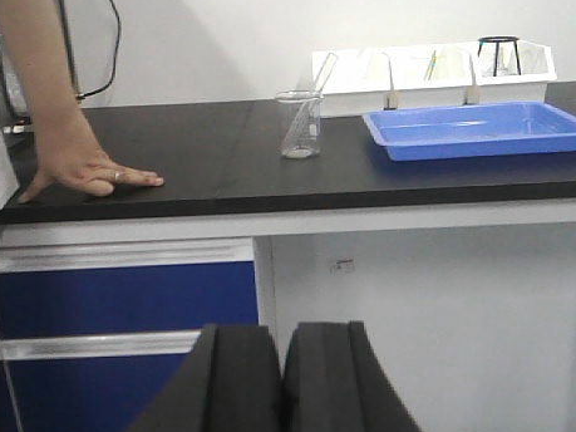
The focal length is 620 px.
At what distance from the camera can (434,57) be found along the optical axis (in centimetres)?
126.3

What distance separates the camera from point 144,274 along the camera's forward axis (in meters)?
0.885

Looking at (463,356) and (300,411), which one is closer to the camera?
(300,411)

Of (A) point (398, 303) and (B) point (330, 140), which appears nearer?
(B) point (330, 140)

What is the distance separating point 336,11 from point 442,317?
2.387 feet

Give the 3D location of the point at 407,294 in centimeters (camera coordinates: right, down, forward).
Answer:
(24.3, 16.1, 126.7)

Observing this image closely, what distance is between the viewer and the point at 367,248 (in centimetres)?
123.5

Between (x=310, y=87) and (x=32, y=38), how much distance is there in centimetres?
81.7

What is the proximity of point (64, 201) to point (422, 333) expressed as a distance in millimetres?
784

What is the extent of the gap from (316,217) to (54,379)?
18.66 inches

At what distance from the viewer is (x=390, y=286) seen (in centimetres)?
126.2

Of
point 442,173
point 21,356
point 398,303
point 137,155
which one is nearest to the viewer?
point 442,173

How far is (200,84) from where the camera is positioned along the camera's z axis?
150.0cm

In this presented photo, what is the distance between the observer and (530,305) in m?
1.268

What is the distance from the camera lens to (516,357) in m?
1.309

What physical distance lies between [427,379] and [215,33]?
0.921 meters

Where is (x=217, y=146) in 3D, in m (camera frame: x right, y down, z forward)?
(-0.124, -0.123, 1.090)

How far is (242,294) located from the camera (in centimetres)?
89.4

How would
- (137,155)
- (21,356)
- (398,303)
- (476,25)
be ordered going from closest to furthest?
(21,356) → (137,155) → (398,303) → (476,25)

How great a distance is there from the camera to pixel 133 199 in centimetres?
84.2

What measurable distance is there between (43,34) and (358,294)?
777mm

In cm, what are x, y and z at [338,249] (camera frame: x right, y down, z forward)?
(10.1, 6.7, 123.8)

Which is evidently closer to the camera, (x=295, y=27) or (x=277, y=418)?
(x=277, y=418)
